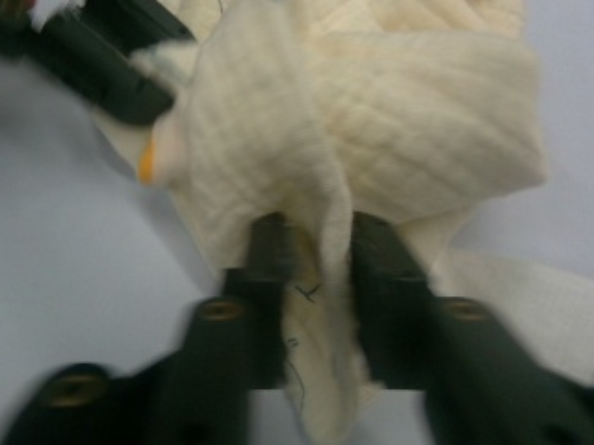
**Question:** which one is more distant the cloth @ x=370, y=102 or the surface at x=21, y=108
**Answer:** the surface at x=21, y=108

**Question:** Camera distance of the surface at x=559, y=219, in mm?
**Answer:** 149 mm

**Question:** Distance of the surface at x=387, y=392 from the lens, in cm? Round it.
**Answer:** 10 cm

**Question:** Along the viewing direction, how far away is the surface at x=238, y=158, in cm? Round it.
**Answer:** 10 cm

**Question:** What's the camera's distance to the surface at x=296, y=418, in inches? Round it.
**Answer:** 4 in

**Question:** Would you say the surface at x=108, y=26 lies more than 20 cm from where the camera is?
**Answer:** no

